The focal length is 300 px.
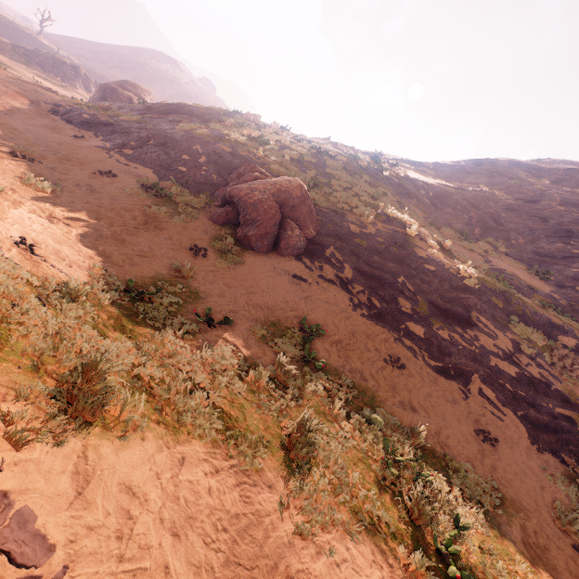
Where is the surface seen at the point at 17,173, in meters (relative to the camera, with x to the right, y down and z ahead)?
(-7.87, -3.37, 8.58)

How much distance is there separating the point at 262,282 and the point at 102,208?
18.0 ft

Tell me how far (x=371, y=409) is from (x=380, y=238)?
8.82 m

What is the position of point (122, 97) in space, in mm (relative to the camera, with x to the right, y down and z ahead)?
(-16963, -19524, 30251)

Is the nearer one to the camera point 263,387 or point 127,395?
point 127,395

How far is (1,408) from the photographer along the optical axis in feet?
7.83

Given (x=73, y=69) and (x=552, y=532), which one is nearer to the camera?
(x=552, y=532)

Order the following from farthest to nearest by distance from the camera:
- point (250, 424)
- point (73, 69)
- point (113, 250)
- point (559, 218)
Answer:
point (73, 69) → point (559, 218) → point (113, 250) → point (250, 424)

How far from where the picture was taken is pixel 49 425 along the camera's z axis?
2479 millimetres

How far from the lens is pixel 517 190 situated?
26417mm

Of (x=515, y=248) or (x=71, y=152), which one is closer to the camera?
(x=71, y=152)

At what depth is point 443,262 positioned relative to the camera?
12.9 meters

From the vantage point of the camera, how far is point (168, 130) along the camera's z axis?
16.8 m

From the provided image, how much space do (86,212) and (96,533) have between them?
28.5ft

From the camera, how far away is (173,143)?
1564 cm

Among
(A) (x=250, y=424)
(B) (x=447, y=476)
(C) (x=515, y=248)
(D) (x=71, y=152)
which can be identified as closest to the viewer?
(A) (x=250, y=424)

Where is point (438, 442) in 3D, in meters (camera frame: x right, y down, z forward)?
(3.31, 3.39, 6.59)

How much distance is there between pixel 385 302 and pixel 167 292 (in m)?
7.43

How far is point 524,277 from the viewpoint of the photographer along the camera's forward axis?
15794mm

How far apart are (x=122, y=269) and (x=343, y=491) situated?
20.0 ft

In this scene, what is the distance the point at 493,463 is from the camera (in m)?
6.81

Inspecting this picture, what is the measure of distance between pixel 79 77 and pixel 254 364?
210ft

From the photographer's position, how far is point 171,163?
14.3 m
